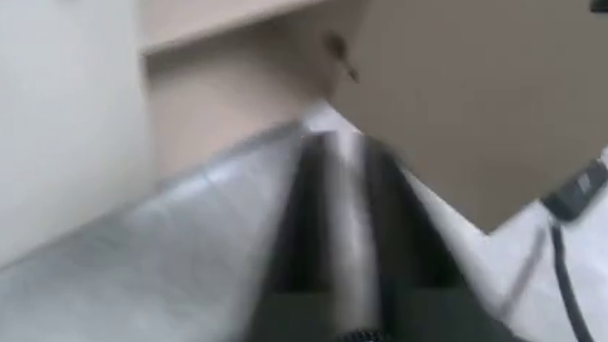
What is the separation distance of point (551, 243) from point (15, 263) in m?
0.999

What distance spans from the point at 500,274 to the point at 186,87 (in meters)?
0.716

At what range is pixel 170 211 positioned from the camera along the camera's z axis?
2.723 feet

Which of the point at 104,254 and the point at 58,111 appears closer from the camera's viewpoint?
the point at 58,111

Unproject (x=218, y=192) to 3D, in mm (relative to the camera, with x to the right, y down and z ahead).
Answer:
(-158, 40, 872)

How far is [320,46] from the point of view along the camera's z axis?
92.0cm

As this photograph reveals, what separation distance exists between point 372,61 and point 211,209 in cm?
39.3

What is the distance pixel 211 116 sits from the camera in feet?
2.839

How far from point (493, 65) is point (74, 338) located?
0.730 m

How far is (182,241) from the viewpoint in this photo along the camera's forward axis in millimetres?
808

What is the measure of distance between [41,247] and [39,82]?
371 millimetres

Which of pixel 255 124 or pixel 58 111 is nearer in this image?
pixel 58 111

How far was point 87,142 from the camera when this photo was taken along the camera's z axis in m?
0.581

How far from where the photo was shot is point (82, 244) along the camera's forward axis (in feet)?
2.485

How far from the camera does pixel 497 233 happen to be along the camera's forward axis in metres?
0.970

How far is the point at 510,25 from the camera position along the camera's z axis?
62.3 cm

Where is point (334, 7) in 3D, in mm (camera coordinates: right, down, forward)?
(56, -290, 837)

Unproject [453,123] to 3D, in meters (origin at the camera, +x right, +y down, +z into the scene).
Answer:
(0.252, -0.080, 0.791)

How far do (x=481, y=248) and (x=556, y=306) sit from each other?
0.183 metres

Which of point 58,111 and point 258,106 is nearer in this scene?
point 58,111

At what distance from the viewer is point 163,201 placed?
0.831 m
